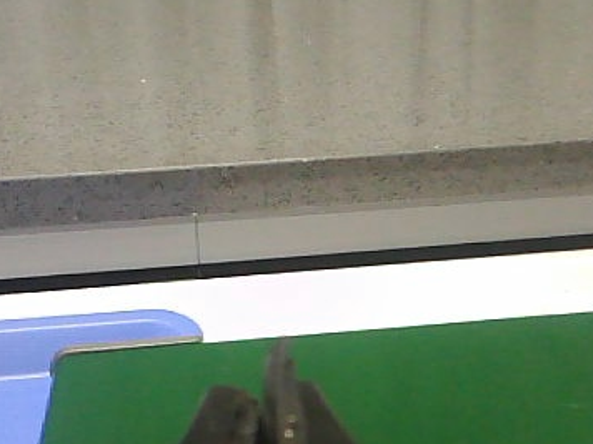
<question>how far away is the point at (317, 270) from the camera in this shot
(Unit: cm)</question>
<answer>62.5cm, roughly.</answer>
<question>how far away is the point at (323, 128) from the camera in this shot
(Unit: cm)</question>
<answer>62.2cm, roughly.</answer>
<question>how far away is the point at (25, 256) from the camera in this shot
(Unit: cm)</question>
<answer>58.4cm, roughly.</answer>
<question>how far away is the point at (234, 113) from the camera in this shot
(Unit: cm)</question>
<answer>65.3cm, roughly.</answer>
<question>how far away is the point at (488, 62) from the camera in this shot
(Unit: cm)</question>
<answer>75.2cm, roughly.</answer>
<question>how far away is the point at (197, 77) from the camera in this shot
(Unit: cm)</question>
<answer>73.7cm, roughly.</answer>
